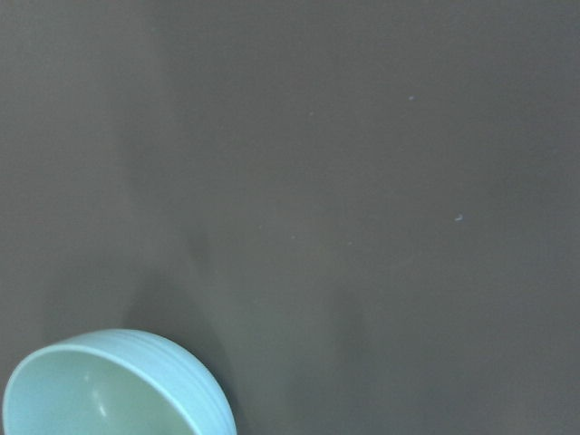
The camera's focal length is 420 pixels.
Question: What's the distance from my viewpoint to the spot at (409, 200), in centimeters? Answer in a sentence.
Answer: The distance between the lens and the spot at (409, 200) is 18.8 centimeters.

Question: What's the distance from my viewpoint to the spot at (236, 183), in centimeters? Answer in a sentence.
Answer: The distance between the lens and the spot at (236, 183) is 21.1 centimeters.

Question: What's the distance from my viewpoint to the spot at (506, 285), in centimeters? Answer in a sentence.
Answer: The distance between the lens and the spot at (506, 285) is 18.3 centimeters.

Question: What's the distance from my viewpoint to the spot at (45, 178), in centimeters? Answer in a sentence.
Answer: The distance between the lens and the spot at (45, 178) is 24.8 centimeters.

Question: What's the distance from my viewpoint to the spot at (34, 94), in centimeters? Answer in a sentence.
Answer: The distance between the lens and the spot at (34, 94) is 23.6 centimeters.

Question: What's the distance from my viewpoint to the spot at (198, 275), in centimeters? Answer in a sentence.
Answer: The distance between the lens and the spot at (198, 275) is 23.2 centimeters.

